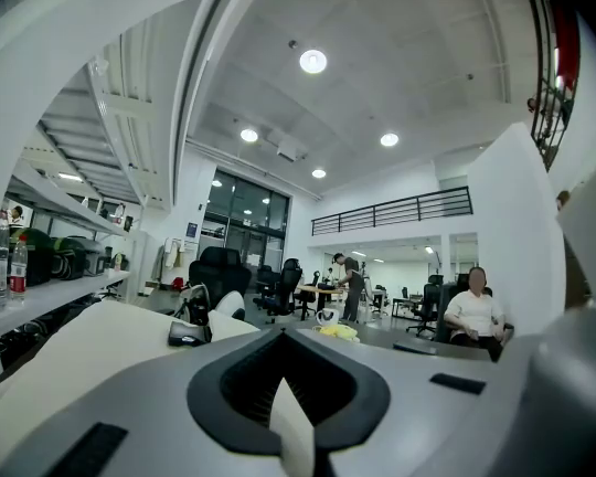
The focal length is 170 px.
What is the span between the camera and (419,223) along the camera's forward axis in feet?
14.49

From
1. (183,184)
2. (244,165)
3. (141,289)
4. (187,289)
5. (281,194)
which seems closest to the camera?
(187,289)

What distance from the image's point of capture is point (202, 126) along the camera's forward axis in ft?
15.53

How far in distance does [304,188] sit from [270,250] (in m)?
3.35

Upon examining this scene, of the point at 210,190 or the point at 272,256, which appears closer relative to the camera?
the point at 210,190

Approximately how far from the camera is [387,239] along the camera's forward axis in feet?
16.60

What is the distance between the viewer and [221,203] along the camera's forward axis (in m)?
5.54

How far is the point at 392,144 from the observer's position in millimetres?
4407

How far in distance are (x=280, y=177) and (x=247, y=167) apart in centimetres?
146.9

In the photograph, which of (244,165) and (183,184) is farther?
(244,165)

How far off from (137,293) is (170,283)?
1003 millimetres

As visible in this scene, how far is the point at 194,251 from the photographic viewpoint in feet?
14.89

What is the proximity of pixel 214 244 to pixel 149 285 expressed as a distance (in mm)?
2432

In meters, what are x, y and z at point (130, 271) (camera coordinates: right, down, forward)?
(-1.964, 0.365, 1.379)

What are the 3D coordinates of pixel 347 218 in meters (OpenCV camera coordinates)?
(1.940, -0.812, 6.485)

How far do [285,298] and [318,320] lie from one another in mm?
1617

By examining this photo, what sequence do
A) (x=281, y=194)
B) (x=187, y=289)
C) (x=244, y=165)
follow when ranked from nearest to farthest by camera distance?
1. (x=187, y=289)
2. (x=244, y=165)
3. (x=281, y=194)

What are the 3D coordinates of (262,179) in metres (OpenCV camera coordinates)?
(-1.399, -2.376, 6.351)

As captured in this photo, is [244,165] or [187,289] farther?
[244,165]

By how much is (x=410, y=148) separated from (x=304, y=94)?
3.96 metres

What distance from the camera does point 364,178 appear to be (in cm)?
641.6

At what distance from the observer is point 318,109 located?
4.45 meters

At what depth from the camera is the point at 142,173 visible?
2.51 metres
